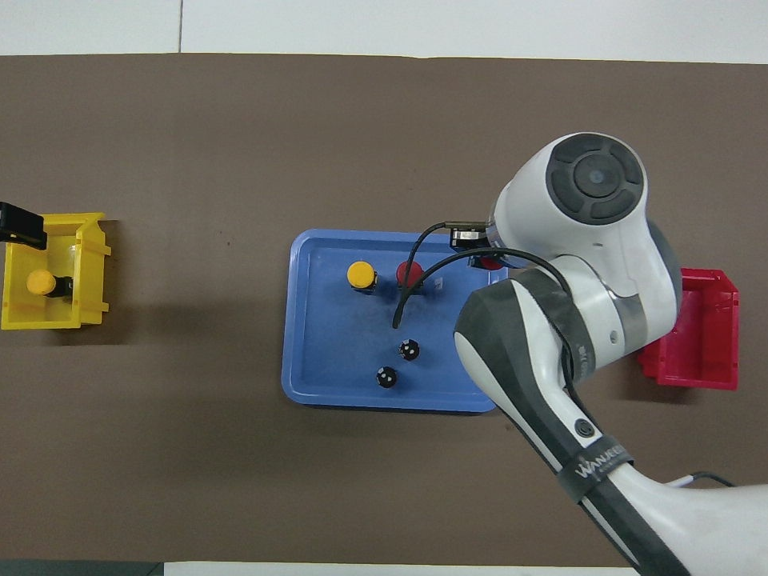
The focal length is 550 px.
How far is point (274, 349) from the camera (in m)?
0.848
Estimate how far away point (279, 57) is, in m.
0.894
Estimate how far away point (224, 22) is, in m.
0.909
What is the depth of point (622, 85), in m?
0.894
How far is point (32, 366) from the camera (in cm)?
84.3
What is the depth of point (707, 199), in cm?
87.7
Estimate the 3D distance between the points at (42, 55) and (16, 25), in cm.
7.5
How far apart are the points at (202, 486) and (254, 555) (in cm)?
12.8
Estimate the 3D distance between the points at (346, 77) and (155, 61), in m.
0.313
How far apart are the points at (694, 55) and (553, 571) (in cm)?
84.6
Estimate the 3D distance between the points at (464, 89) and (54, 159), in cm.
67.2
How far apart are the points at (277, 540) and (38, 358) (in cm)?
46.2
